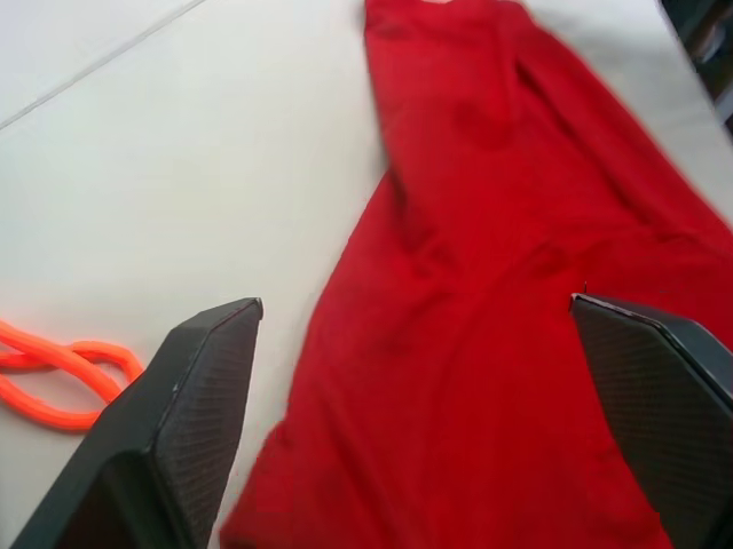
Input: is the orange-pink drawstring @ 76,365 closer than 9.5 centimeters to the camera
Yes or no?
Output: No.
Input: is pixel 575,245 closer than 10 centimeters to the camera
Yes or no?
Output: No.
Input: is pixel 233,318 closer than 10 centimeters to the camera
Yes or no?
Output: Yes.
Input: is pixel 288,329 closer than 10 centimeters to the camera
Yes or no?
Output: No.
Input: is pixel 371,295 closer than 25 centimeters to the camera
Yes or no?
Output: Yes.
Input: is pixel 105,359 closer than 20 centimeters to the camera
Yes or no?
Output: Yes.
